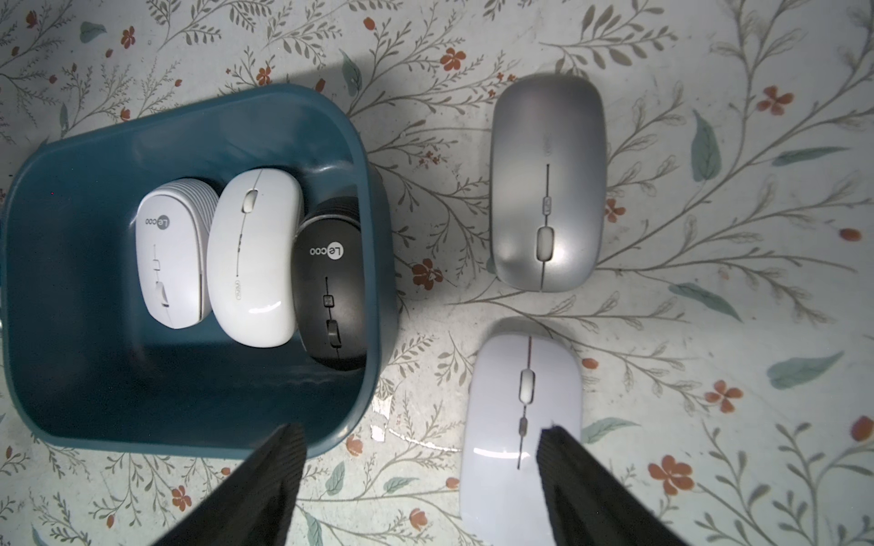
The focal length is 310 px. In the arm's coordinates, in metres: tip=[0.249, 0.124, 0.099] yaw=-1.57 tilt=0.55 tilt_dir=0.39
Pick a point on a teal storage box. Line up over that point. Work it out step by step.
Teal storage box: pixel (70, 331)
Where the gripper would land: (461, 363)
Error right in the image ≈ -0.256 m
Error up in the image ≈ 0.013 m
Image right, in the arm's axes = (cos(yaw), sin(yaw)) = (cos(-1.57), sin(-1.57)) = (0.001, -1.000)
Image up, in the arm's axes = (-sin(yaw), cos(yaw)) = (1.000, 0.001)
Move = error right × image right + error up × image up = -0.256 × (0.001, -1.000) + 0.013 × (1.000, 0.001) = (0.013, 0.256) m
New position = tip + move = (0.249, 0.124) + (0.013, 0.256) = (0.262, 0.380) m
Distance to move = √(0.013² + 0.256²) = 0.256 m
Lined up before moving (within 0.02 m)? 0.256 ≥ 0.02, so no
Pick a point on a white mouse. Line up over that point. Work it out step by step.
White mouse: pixel (525, 425)
Where the gripper would land: (461, 363)
Error right in the image ≈ 0.036 m
Error up in the image ≈ -0.020 m
Image right, in the arm's axes = (cos(yaw), sin(yaw)) = (cos(-1.57), sin(-1.57)) = (0.001, -1.000)
Image up, in the arm's axes = (-sin(yaw), cos(yaw)) = (1.000, 0.001)
Move = error right × image right + error up × image up = 0.036 × (0.001, -1.000) + (-0.020) × (1.000, 0.001) = (-0.020, -0.036) m
New position = tip + move = (0.249, 0.124) + (-0.020, -0.036) = (0.229, 0.088) m
Distance to move = √((-0.020)² + (-0.036)²) = 0.041 m
Lined up before moving (within 0.02 m)? 0.041 ≥ 0.02, so no
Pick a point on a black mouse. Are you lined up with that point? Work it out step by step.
Black mouse: pixel (330, 293)
Where the gripper would land: (461, 363)
Error right in the image ≈ -0.069 m
Error up in the image ≈ 0.040 m
Image right, in the arm's axes = (cos(yaw), sin(yaw)) = (cos(-1.57), sin(-1.57)) = (0.001, -1.000)
Image up, in the arm's axes = (-sin(yaw), cos(yaw)) = (1.000, 0.001)
Move = error right × image right + error up × image up = -0.069 × (0.001, -1.000) + 0.040 × (1.000, 0.001) = (0.040, 0.069) m
New position = tip + move = (0.249, 0.124) + (0.040, 0.069) = (0.289, 0.193) m
Distance to move = √(0.040² + 0.069²) = 0.080 m
Lined up (within 0.02 m)? 0.080 ≥ 0.02, so no
